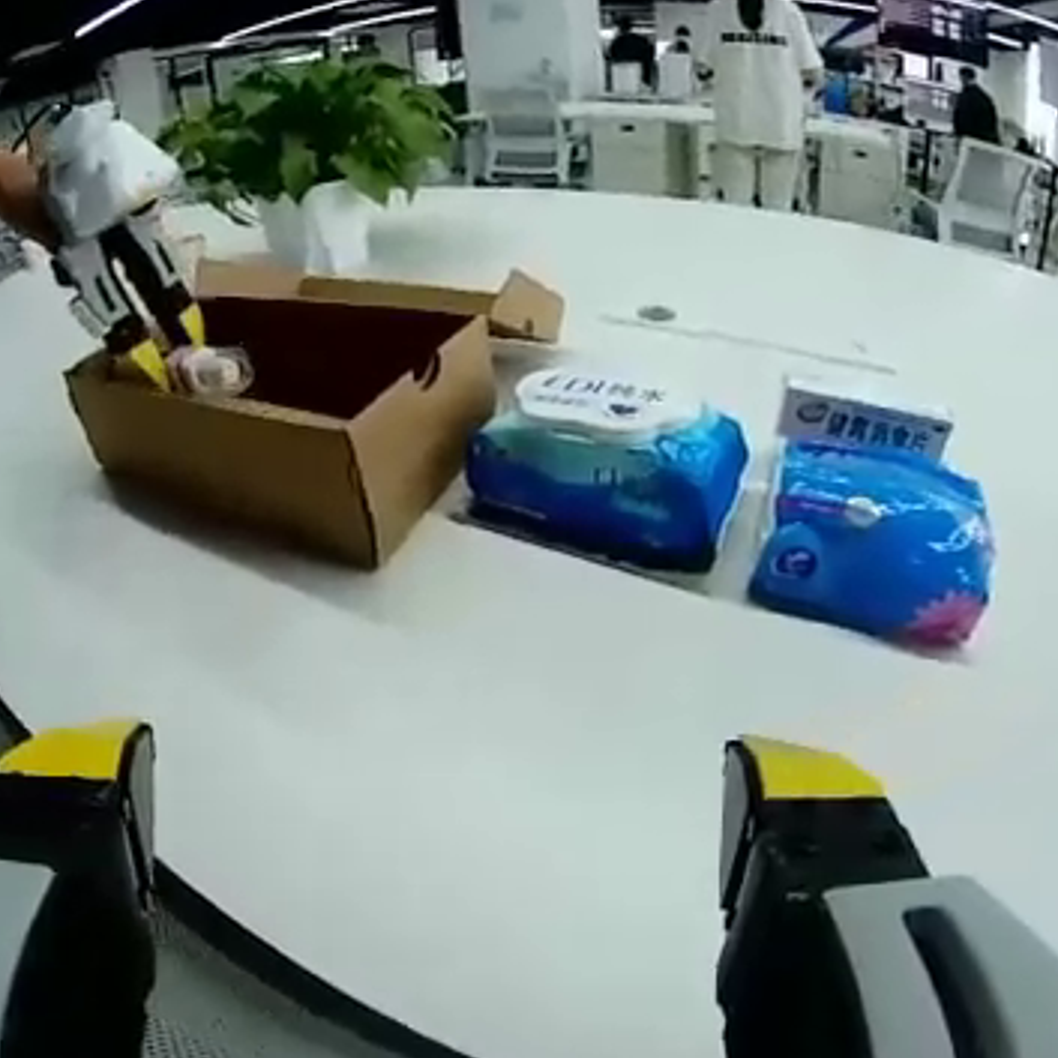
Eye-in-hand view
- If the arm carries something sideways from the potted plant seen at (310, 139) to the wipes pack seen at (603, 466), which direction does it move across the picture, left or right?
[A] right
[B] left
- A
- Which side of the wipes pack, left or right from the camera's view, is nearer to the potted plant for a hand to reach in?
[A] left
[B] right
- A
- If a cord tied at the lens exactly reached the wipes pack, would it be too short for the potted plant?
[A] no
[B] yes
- B
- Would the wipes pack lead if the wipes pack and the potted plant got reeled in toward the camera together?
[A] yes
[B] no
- A
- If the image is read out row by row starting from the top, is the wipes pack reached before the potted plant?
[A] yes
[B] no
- B
